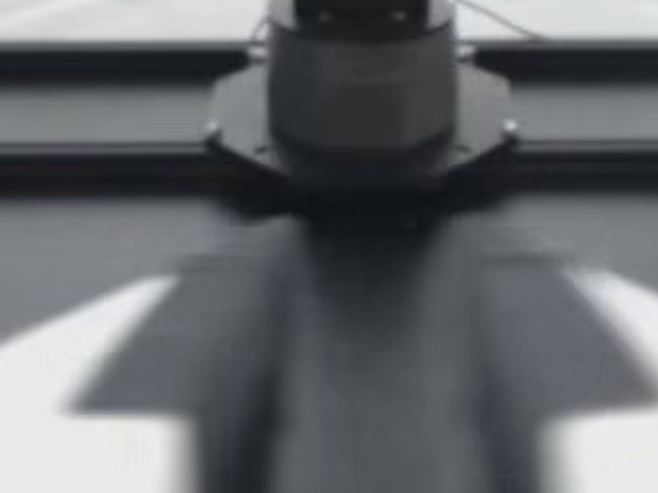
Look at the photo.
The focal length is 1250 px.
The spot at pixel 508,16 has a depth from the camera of 101.6cm.
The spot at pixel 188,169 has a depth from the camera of 77.9cm.
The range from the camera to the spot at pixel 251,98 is 81.9cm.
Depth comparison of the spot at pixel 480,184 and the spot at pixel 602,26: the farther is the spot at pixel 602,26.
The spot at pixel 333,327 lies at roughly 64.0cm from the camera.
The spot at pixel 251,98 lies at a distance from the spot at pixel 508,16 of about 29.4cm.
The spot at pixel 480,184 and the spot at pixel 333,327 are 17.2cm apart.
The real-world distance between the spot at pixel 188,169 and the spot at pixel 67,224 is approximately 8.6cm.
